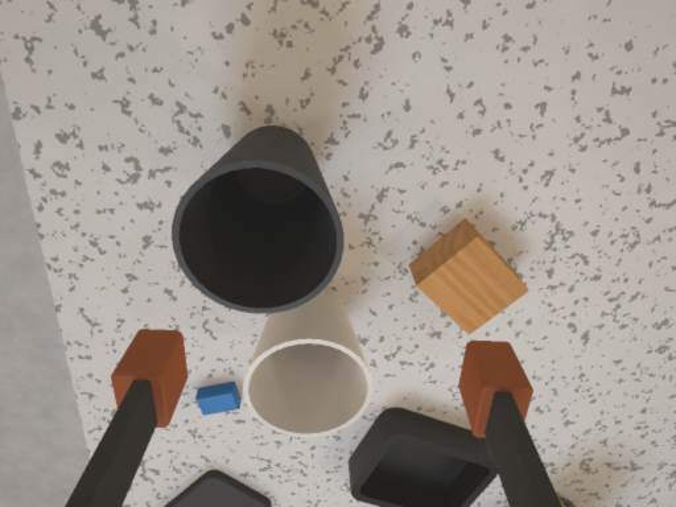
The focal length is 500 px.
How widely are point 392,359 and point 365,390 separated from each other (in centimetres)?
8.8

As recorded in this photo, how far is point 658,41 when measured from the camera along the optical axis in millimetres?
276

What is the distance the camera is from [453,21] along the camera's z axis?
0.27m

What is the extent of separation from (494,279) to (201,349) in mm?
209

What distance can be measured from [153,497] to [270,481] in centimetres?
10.2

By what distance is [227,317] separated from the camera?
34.7 centimetres

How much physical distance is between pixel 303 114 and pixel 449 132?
8.7cm

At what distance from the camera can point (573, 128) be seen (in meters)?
0.30

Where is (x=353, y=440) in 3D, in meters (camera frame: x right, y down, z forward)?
(0.013, 0.154, 0.410)

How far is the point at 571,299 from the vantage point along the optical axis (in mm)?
354

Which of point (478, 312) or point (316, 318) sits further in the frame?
point (478, 312)

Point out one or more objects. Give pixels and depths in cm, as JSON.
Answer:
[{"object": "block", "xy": [466, 277], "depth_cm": 30.9}, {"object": "cup", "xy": [308, 372], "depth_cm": 33.3}, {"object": "tray", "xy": [419, 466], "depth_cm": 42.4}]

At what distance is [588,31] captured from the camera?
27.1 cm

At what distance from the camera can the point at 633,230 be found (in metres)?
0.33

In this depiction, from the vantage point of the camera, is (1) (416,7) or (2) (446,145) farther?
(2) (446,145)

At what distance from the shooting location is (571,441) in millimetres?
424

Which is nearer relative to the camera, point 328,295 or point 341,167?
point 341,167

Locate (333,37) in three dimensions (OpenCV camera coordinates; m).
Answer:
(-0.002, -0.116, 0.266)
